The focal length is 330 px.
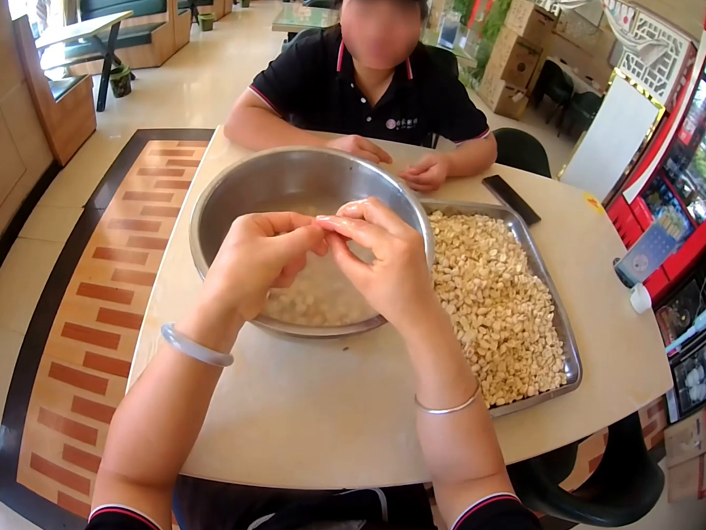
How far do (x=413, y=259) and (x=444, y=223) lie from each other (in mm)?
311

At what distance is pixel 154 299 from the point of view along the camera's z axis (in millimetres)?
396

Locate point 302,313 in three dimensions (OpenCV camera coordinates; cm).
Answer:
(-6.1, 6.0, 39.3)

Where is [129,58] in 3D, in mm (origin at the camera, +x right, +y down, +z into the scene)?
(-1836, -1764, 1852)

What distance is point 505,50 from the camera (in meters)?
2.39

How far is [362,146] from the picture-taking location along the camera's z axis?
549 mm

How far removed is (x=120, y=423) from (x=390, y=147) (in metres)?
0.66

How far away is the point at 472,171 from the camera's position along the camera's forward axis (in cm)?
68.0

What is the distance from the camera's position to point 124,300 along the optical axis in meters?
1.06

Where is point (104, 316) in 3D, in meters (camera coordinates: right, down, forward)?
(-0.949, 0.216, 0.978)

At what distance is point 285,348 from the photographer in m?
0.40

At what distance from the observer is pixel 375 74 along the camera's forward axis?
2.024 feet

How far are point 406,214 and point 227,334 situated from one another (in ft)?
0.95

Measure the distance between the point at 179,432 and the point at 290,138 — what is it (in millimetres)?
518

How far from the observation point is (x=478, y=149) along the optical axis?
0.67 m

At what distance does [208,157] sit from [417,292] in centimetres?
53.0

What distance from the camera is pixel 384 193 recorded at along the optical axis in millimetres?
440
